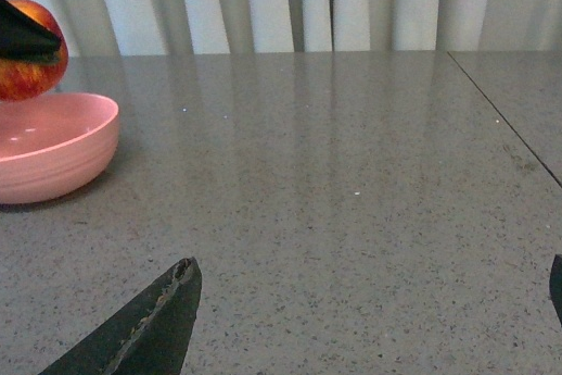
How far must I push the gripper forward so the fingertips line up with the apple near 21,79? 7.7 in
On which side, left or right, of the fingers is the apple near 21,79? left
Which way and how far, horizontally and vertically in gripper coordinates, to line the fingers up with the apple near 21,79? left by 8.3 in, down by 0.8 in
